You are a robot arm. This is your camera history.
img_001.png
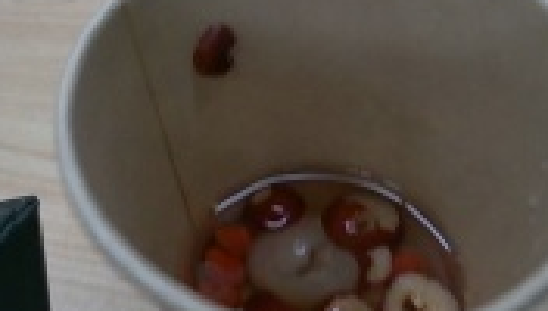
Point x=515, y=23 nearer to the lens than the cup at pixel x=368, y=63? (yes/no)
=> yes
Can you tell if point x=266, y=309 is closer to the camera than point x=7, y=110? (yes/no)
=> yes
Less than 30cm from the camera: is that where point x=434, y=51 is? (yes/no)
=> yes
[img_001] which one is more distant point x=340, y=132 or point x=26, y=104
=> point x=26, y=104
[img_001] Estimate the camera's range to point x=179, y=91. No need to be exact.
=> ~13cm
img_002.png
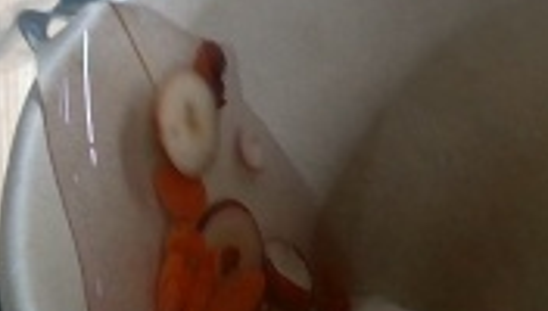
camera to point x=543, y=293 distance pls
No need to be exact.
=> ~11cm
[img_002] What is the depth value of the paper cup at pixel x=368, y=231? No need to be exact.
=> ~15cm
